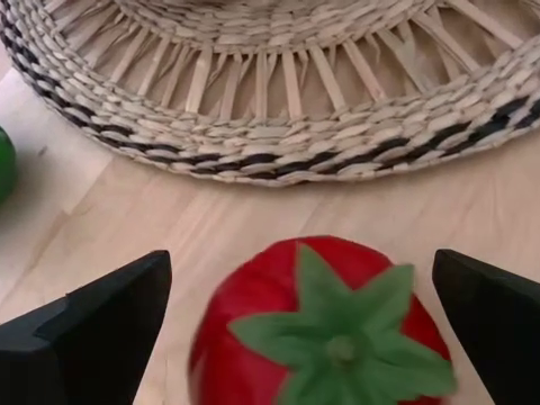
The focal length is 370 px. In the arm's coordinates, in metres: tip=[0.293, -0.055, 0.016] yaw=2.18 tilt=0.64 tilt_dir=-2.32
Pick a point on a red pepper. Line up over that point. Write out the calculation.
Red pepper: at (318, 333)
Spot straight below the gripper: (298, 269)
Error right in the picture ≈ 0.006 m
Error up in the picture ≈ -0.018 m
Picture right, in the arm's axes = (cos(yaw), sin(yaw)) = (cos(2.18), sin(2.18)) = (-0.572, 0.820)
Picture up, in the arm's axes = (-sin(yaw), cos(yaw)) = (-0.820, -0.572)
Move = error right * picture right + error up * picture up = 0.006 * (-0.572, 0.820) + (-0.018) * (-0.820, -0.572) = (0.011, 0.015) m
Target = tip + move = (0.293, -0.055) + (0.011, 0.015) = (0.304, -0.040) m
Length of the move = sqrt(0.011^2 + 0.015^2) = 0.019 m
Lined up already (within 0.02 m)? 0.019 < 0.02, so yes
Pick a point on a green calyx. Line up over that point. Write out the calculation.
Green calyx: at (356, 363)
Spot straight below the gripper: (298, 269)
Error right in the picture ≈ 0.014 m
Error up in the picture ≈ -0.025 m
Picture right, in the arm's axes = (cos(yaw), sin(yaw)) = (cos(2.18), sin(2.18)) = (-0.572, 0.820)
Picture up, in the arm's axes = (-sin(yaw), cos(yaw)) = (-0.820, -0.572)
Move = error right * picture right + error up * picture up = 0.014 * (-0.572, 0.820) + (-0.025) * (-0.820, -0.572) = (0.012, 0.026) m
Target = tip + move = (0.293, -0.055) + (0.012, 0.026) = (0.305, -0.029) m
Length of the move = sqrt(0.012^2 + 0.026^2) = 0.029 m
Lined up already (within 0.02 m)? 0.029 >= 0.02, so no
